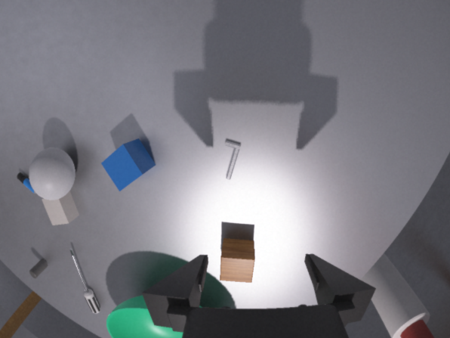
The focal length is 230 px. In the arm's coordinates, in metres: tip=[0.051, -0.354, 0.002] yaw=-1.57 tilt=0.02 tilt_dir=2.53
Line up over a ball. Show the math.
Ball: pixel (51, 173)
Where the gripper would land: (253, 207)
Gap right in the picture ≈ -0.198 m
Gap up in the picture ≈ 0.047 m
Picture right, in the arm's axes = (cos(yaw), sin(yaw)) = (cos(-1.57), sin(-1.57)) = (0.001, -1.000)
Picture up, in the arm's axes = (-sin(yaw), cos(yaw)) = (1.000, 0.001)
Move = gap right × picture right + gap up × picture up = -0.198 × (0.001, -1.000) + 0.047 × (1.000, 0.001) = (0.047, 0.198) m
New position = tip + move = (0.051, -0.354) + (0.047, 0.198) = (0.098, -0.156) m
Distance to move = √(0.047² + 0.198²) = 0.204 m
Lined up to begin with (within 0.02 m)? 0.204 ≥ 0.02, so no
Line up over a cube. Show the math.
Cube: pixel (237, 260)
Where the gripper would land: (253, 207)
Gap right in the picture ≈ -0.015 m
Gap up in the picture ≈ -0.041 m
Picture right, in the arm's axes = (cos(yaw), sin(yaw)) = (cos(-1.57), sin(-1.57)) = (0.001, -1.000)
Picture up, in the arm's axes = (-sin(yaw), cos(yaw)) = (1.000, 0.001)
Move = gap right × picture right + gap up × picture up = -0.015 × (0.001, -1.000) + (-0.041) × (1.000, 0.001) = (-0.041, 0.015) m
New position = tip + move = (0.051, -0.354) + (-0.041, 0.015) = (0.010, -0.339) m
Distance to move = √((-0.041)² + 0.015²) = 0.044 m
Lined up to begin with (within 0.02 m)? 0.044 ≥ 0.02, so no
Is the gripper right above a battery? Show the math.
Battery: pixel (25, 181)
Where the gripper would land: (253, 207)
Gap right in the picture ≈ -0.311 m
Gap up in the picture ≈ 0.024 m
Picture right, in the arm's axes = (cos(yaw), sin(yaw)) = (cos(-1.57), sin(-1.57)) = (0.001, -1.000)
Picture up, in the arm's axes = (-sin(yaw), cos(yaw)) = (1.000, 0.001)
Move = gap right × picture right + gap up × picture up = -0.311 × (0.001, -1.000) + 0.024 × (1.000, 0.001) = (0.024, 0.311) m
New position = tip + move = (0.051, -0.354) + (0.024, 0.311) = (0.075, -0.043) m
Distance to move = √(0.024² + 0.311²) = 0.312 m
Lined up (within 0.02 m)? 0.312 ≥ 0.02, so no
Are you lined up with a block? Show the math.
Block: pixel (61, 209)
Where the gripper would land: (253, 207)
Gap right in the picture ≈ -0.224 m
Gap up in the picture ≈ -0.004 m
Picture right, in the arm's axes = (cos(yaw), sin(yaw)) = (cos(-1.57), sin(-1.57)) = (0.001, -1.000)
Picture up, in the arm's axes = (-sin(yaw), cos(yaw)) = (1.000, 0.001)
Move = gap right × picture right + gap up × picture up = -0.224 × (0.001, -1.000) + (-0.004) × (1.000, 0.001) = (-0.004, 0.224) m
New position = tip + move = (0.051, -0.354) + (-0.004, 0.224) = (0.047, -0.130) m
Distance to move = √((-0.004)² + 0.224²) = 0.224 m
Lined up (within 0.02 m)? 0.224 ≥ 0.02, so no
